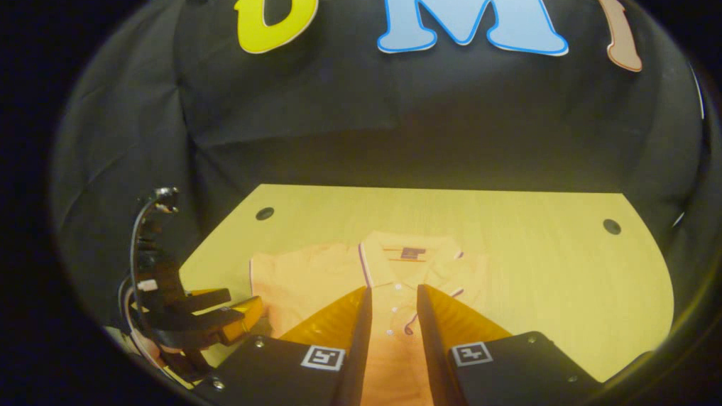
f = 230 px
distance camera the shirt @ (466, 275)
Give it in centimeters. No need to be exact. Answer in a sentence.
The distance from the camera to the shirt @ (466, 275) comes out to 30 centimeters.
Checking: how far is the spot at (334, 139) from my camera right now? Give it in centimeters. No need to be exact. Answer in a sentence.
The spot at (334, 139) appears at a camera distance of 50 centimeters.
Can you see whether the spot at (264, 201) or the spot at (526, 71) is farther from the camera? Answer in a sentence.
Measured from the camera, the farther of the spot at (264, 201) and the spot at (526, 71) is the spot at (264, 201).
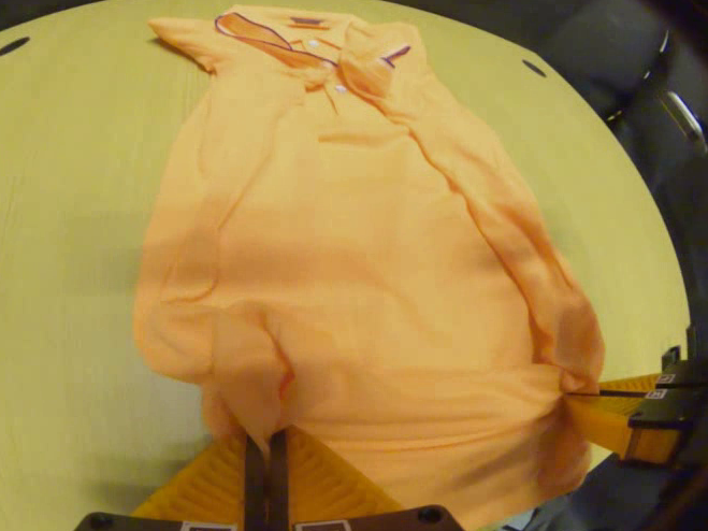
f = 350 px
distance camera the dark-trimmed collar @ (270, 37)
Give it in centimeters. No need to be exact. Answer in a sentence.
The distance from the camera to the dark-trimmed collar @ (270, 37) comes out to 25 centimeters.
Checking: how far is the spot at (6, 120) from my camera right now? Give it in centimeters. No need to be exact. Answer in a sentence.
The spot at (6, 120) appears at a camera distance of 16 centimeters.
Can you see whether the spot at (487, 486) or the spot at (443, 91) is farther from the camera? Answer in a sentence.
Measured from the camera, the farther of the spot at (487, 486) and the spot at (443, 91) is the spot at (443, 91).
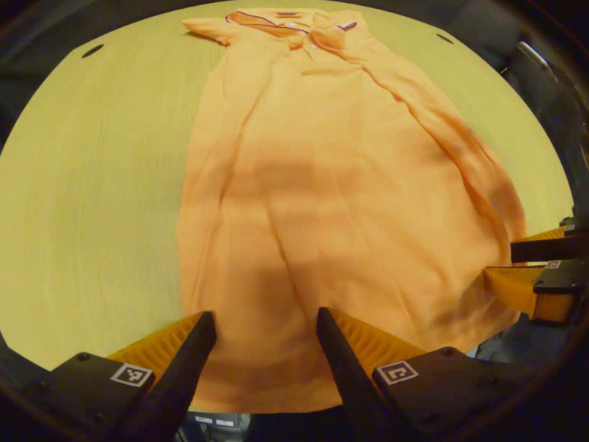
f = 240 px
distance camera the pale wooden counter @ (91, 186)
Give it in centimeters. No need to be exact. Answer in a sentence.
The distance from the camera to the pale wooden counter @ (91, 186) comes out to 14 centimeters.
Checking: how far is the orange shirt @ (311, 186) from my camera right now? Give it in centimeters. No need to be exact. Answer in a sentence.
The orange shirt @ (311, 186) appears at a camera distance of 16 centimeters.
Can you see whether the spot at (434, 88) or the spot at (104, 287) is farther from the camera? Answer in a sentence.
Measured from the camera, the farther of the spot at (434, 88) and the spot at (104, 287) is the spot at (434, 88).
